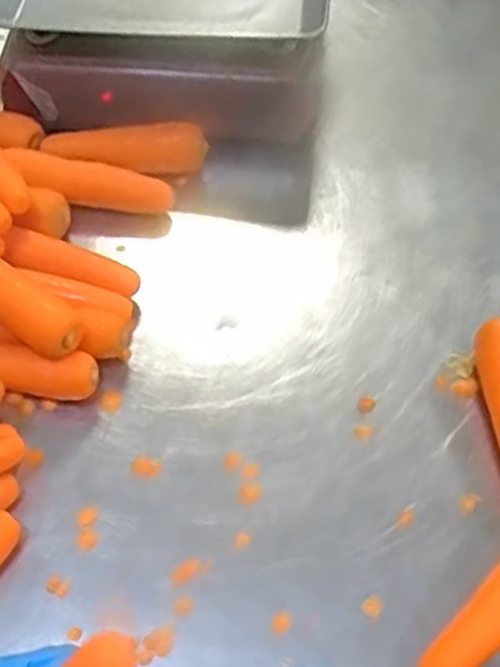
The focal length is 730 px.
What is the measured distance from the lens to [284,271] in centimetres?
71.8

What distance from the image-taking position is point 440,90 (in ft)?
2.84

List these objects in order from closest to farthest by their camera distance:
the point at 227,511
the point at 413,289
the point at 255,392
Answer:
the point at 227,511 → the point at 255,392 → the point at 413,289

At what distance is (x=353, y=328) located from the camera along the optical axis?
672 millimetres

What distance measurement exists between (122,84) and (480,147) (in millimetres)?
371

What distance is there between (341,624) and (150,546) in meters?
0.15

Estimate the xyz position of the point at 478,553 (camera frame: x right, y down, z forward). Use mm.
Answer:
(172, 167, 553)

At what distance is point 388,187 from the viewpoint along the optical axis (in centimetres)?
77.9

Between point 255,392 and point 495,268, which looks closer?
point 255,392

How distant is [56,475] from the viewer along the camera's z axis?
1.860 feet

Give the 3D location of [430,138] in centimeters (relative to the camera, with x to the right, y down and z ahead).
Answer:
(18.4, -19.8, 82.0)

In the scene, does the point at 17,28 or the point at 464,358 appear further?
the point at 17,28

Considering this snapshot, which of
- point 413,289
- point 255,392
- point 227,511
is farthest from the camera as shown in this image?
point 413,289

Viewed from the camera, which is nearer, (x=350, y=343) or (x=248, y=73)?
(x=350, y=343)

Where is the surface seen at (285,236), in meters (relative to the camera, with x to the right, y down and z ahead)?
(0.033, -0.093, 0.745)

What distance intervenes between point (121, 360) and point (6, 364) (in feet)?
0.35

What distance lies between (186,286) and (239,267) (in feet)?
0.19

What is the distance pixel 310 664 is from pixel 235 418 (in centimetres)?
20.7

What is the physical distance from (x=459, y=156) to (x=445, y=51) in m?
0.17

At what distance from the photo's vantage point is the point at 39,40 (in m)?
0.75

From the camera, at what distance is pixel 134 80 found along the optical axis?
2.490 feet

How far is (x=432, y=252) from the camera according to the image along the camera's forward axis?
0.73 m

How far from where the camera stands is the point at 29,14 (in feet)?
2.47
